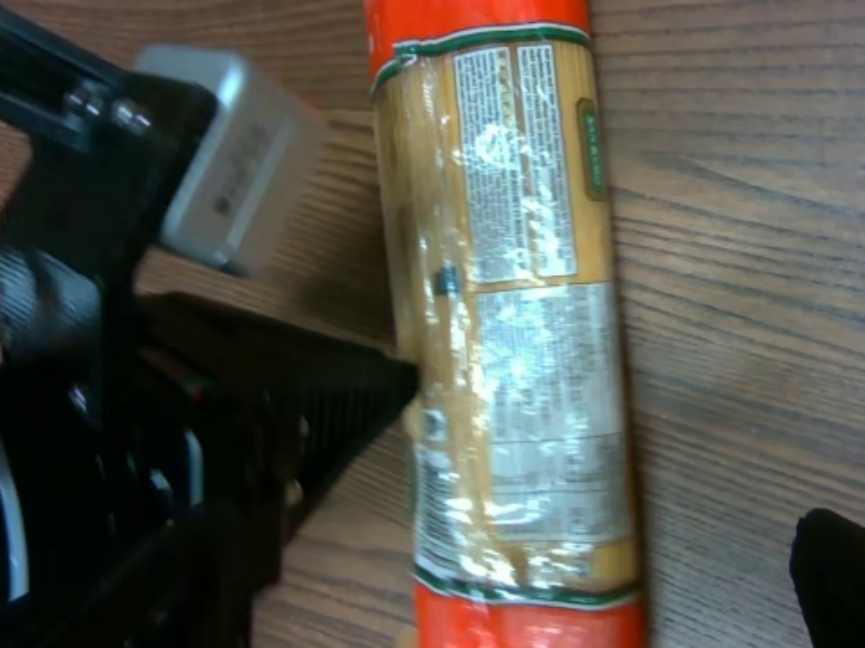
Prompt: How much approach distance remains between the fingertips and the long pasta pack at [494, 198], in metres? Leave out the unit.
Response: 0.119

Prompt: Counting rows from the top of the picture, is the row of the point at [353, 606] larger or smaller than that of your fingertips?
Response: larger

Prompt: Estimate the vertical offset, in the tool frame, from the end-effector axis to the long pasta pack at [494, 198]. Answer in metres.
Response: 0.028 up

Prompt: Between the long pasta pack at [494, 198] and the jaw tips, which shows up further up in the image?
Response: the long pasta pack at [494, 198]

